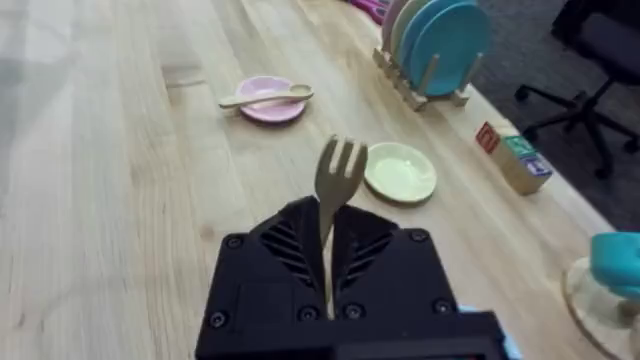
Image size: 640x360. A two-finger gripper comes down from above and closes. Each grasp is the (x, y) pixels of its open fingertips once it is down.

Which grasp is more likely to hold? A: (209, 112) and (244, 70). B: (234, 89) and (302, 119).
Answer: B

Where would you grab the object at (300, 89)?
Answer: [[233, 90], [305, 117]]

